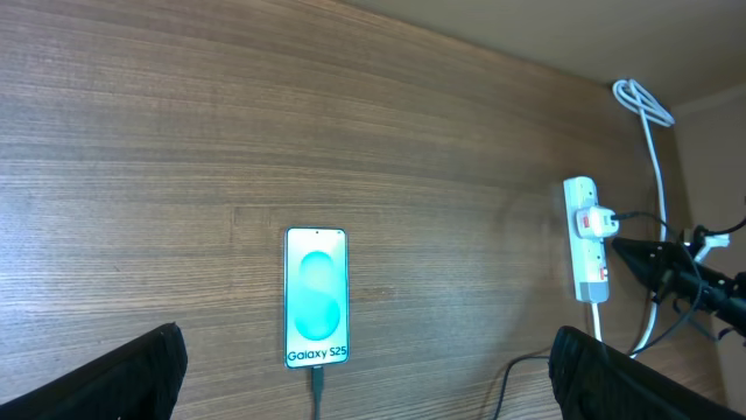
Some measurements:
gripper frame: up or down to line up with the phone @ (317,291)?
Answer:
down
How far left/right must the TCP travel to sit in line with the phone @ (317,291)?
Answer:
61 mm left
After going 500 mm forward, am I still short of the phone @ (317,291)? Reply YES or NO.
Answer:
NO
